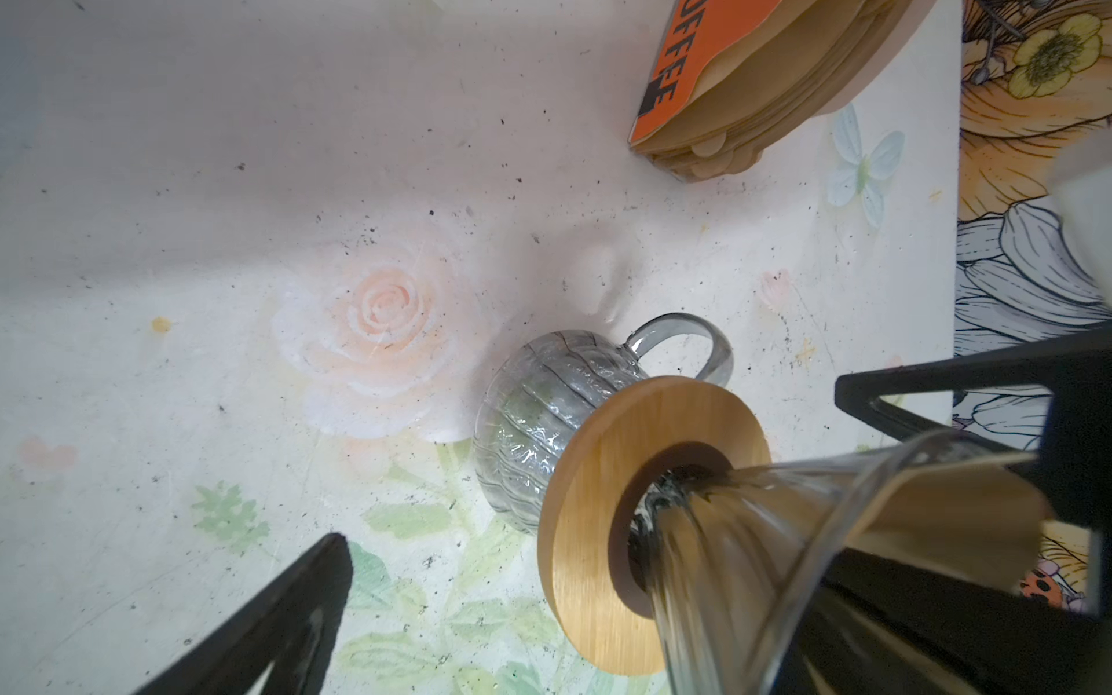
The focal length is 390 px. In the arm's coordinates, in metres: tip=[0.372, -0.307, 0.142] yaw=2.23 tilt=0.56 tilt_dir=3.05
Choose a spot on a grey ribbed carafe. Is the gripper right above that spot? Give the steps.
Grey ribbed carafe: pixel (542, 415)
Where the gripper would land: (444, 419)
Gap right in the picture ≈ 0.035 m
Gap up in the picture ≈ 0.011 m
Picture right, in the arm's axes = (cos(yaw), sin(yaw)) = (cos(2.23), sin(2.23)) = (-0.612, 0.790)
Picture up, in the arm's axes = (-sin(yaw), cos(yaw)) = (-0.790, -0.612)
Move = gap right × picture right + gap up × picture up = 0.035 × (-0.612, 0.790) + 0.011 × (-0.790, -0.612) = (-0.030, 0.021) m
New position = tip + move = (0.372, -0.307) + (-0.030, 0.021) = (0.342, -0.286) m
Distance to move = √((-0.030)² + 0.021²) = 0.037 m
Lined up (within 0.02 m)? 0.037 ≥ 0.02, so no
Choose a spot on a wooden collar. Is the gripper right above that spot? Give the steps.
Wooden collar: pixel (589, 493)
Where the gripper would land: (444, 419)
Gap right in the picture ≈ 0.026 m
Gap up in the picture ≈ 0.001 m
Picture right, in the arm's axes = (cos(yaw), sin(yaw)) = (cos(2.23), sin(2.23)) = (-0.612, 0.790)
Picture up, in the arm's axes = (-sin(yaw), cos(yaw)) = (-0.790, -0.612)
Move = gap right × picture right + gap up × picture up = 0.026 × (-0.612, 0.790) + 0.001 × (-0.790, -0.612) = (-0.017, 0.020) m
New position = tip + move = (0.372, -0.307) + (-0.017, 0.020) = (0.355, -0.287) m
Distance to move = √((-0.017)² + 0.020²) = 0.026 m
Lined up (within 0.02 m)? 0.026 ≥ 0.02, so no
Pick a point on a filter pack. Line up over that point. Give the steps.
Filter pack: pixel (757, 79)
Where the gripper would land: (444, 419)
Gap right in the picture ≈ 0.150 m
Gap up in the picture ≈ 0.166 m
Picture right, in the arm's axes = (cos(yaw), sin(yaw)) = (cos(2.23), sin(2.23)) = (-0.612, 0.790)
Picture up, in the arm's axes = (-sin(yaw), cos(yaw)) = (-0.790, -0.612)
Move = gap right × picture right + gap up × picture up = 0.150 × (-0.612, 0.790) + 0.166 × (-0.790, -0.612) = (-0.223, 0.017) m
New position = tip + move = (0.372, -0.307) + (-0.223, 0.017) = (0.149, -0.290) m
Distance to move = √((-0.223)² + 0.017²) = 0.224 m
Lined up before moving (within 0.02 m)? 0.224 ≥ 0.02, so no
